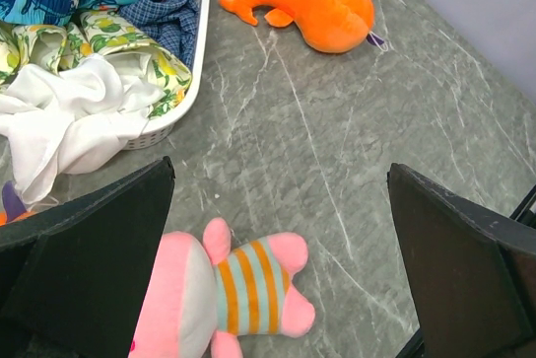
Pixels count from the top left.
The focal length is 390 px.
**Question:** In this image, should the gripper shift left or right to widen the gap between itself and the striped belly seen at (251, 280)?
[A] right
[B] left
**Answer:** A

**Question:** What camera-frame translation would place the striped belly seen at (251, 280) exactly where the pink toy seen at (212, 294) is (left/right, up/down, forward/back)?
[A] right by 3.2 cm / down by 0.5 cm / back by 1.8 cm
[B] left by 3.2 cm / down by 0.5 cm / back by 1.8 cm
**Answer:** B

